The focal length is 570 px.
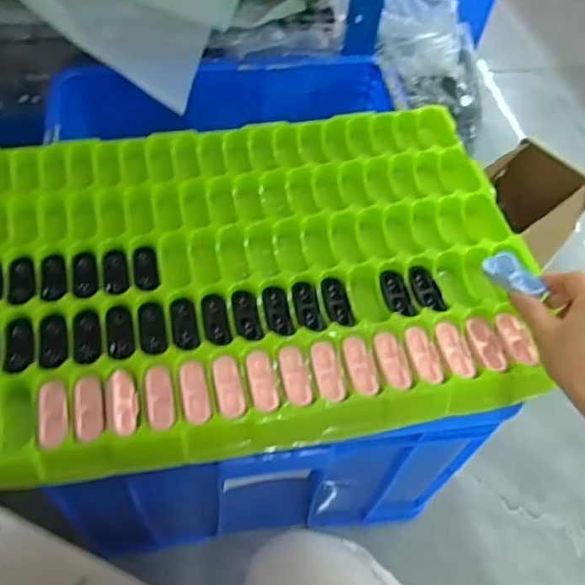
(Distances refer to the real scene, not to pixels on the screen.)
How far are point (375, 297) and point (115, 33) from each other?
504 mm

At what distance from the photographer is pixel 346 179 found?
696mm

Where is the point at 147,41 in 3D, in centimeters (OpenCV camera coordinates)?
(-19.5, -33.6, 77.5)

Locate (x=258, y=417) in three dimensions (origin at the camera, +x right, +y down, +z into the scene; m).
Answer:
(-0.030, 0.111, 0.498)

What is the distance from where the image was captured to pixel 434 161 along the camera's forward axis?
2.337ft

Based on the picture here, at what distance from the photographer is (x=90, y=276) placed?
589 mm

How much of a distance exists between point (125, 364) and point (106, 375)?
0.066 feet

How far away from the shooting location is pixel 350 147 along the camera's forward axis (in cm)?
73.8

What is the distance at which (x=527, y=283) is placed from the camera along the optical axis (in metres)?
0.525

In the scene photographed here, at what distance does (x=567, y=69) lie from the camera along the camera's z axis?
168.4 cm

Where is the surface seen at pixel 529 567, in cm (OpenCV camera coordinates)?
(32.7, 38.1, 79.3)

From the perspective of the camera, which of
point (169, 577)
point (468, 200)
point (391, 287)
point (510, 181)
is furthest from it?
point (510, 181)

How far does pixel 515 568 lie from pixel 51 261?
72.3 cm

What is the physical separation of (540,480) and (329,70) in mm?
705

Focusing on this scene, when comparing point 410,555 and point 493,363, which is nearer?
point 493,363

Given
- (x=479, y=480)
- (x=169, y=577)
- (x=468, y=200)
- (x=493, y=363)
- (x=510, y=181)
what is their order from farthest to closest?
(x=510, y=181) > (x=479, y=480) > (x=169, y=577) > (x=468, y=200) > (x=493, y=363)

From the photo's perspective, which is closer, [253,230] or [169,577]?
[253,230]

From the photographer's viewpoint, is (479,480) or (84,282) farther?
(479,480)

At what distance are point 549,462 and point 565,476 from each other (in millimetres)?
29

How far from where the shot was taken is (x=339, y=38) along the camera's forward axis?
888 mm

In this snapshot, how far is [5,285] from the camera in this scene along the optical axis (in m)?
0.558

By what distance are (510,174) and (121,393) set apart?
30.32 inches

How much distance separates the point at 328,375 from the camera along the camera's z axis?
1.758ft
